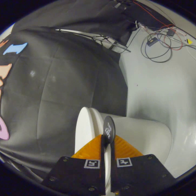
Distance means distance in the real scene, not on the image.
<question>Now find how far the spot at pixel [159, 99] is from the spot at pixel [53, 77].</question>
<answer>~66.3 cm</answer>
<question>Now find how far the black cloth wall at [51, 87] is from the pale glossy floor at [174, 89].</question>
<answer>~70.3 cm</answer>
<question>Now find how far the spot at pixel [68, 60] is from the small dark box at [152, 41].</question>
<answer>~62.8 cm</answer>
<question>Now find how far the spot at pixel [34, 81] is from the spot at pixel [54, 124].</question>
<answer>~38.0 cm</answer>
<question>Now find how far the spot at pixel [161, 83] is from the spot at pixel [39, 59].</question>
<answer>~81.6 cm</answer>
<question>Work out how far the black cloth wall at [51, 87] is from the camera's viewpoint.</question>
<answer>~55.5 cm</answer>
